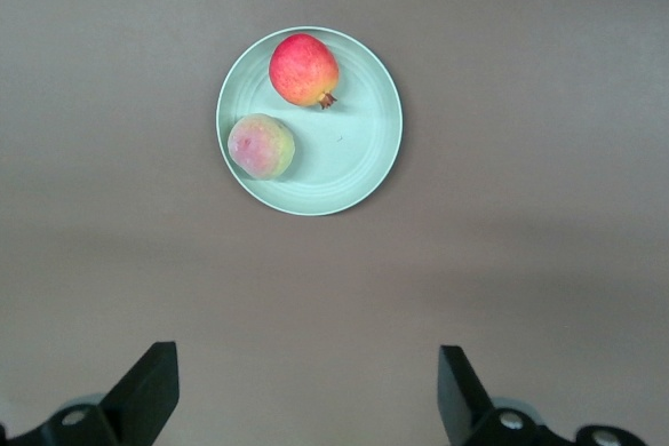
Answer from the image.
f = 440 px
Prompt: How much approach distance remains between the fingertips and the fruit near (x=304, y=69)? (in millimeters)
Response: 329 millimeters

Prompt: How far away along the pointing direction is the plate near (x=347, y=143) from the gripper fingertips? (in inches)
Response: 15.9 inches

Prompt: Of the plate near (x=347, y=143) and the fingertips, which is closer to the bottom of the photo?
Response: The fingertips

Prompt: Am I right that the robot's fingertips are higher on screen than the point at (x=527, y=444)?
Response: Yes

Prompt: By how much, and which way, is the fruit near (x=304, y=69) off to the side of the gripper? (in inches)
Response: Left: 1.0 inches

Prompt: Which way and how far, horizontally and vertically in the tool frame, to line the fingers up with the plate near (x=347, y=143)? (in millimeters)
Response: Right: 22 millimeters, up: 77 millimeters

